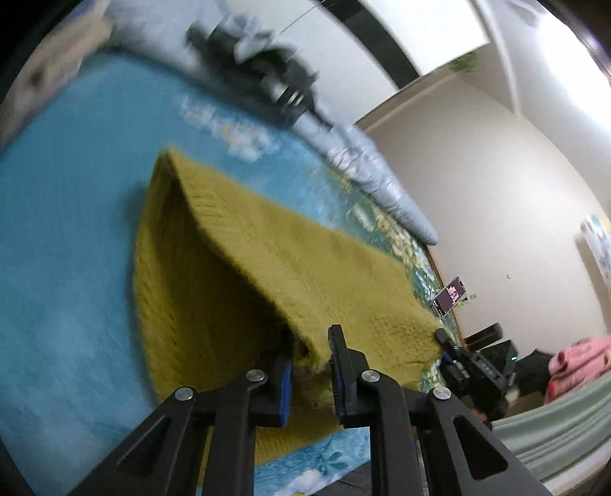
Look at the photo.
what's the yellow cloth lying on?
a blue floral-patterned surface
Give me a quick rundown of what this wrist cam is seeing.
A black two-jaw gripper is at a mustard-yellow cloth with a raised fold, lying on a blue floral-patterned surface. A second black gripper or arm is near the cloth's far end on the right. Light-coloured bundled fabric and a black strappy item lie along the far edge, with a pale wall behind.
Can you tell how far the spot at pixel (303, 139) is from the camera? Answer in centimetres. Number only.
54.4
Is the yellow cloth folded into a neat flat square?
No, it's loosely draped with a raised fold.
